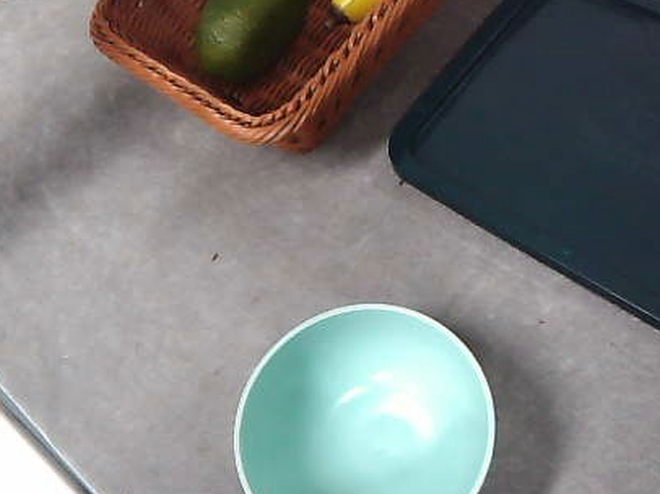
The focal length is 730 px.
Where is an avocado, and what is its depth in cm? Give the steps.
Pixel: (252, 18)
Endpoints: (199, 24), (303, 24)
Apparent size = 303 − 199 = 104 px
Physical size ≈ 6.7 cm
Depth = focal length × physical size ÷ apparent size = 730 × 6.7 ÷ 104 = 47.0 cm
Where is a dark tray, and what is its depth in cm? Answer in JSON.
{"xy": [610, 127], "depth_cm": 39.7}
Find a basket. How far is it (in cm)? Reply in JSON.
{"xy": [143, 18], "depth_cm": 49.8}
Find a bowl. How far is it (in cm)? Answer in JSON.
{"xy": [364, 428], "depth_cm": 38.4}
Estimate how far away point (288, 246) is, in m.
0.442
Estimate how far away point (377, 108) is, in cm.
45.5
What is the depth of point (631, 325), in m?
0.360
